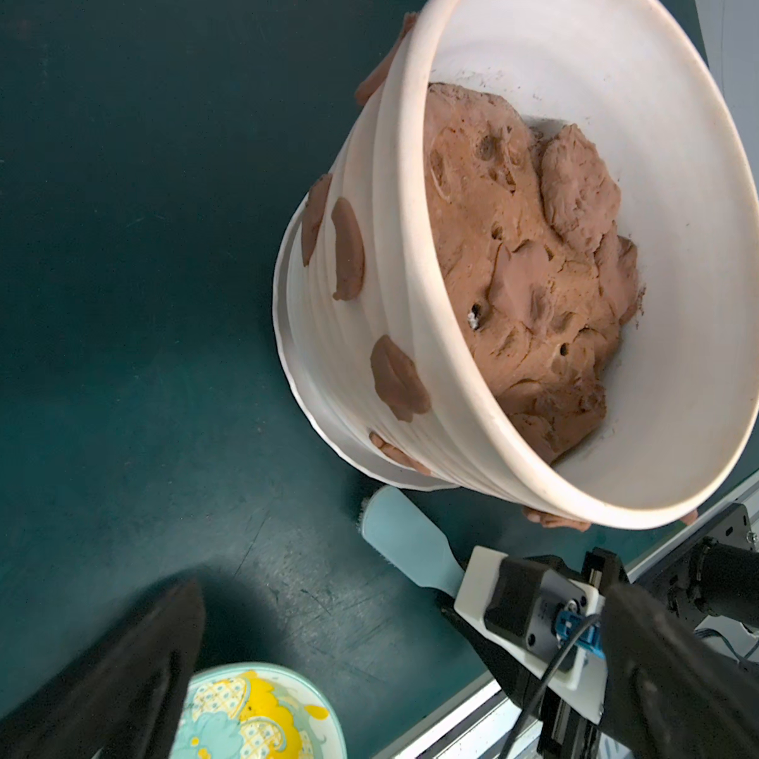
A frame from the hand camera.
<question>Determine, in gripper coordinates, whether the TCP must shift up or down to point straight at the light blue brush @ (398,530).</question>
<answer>Move the gripper down.</answer>
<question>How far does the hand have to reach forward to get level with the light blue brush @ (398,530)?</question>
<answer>0.14 meters or so.</answer>
